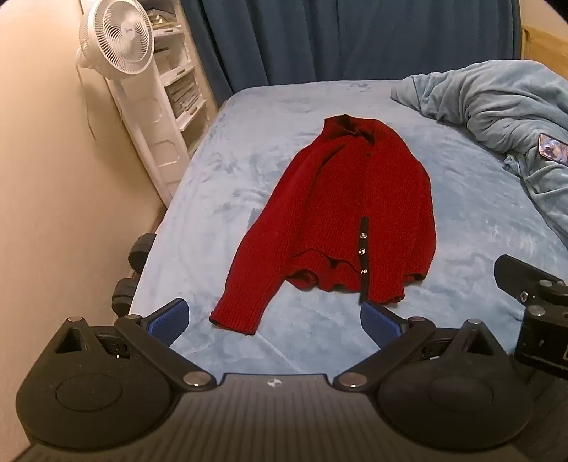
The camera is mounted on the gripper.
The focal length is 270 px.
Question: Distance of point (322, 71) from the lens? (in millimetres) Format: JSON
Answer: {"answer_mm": 1267}

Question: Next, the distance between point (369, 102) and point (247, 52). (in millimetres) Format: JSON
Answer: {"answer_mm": 710}

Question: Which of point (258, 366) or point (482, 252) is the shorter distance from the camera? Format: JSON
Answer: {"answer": "point (258, 366)"}

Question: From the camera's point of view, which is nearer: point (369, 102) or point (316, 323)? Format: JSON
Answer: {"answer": "point (316, 323)"}

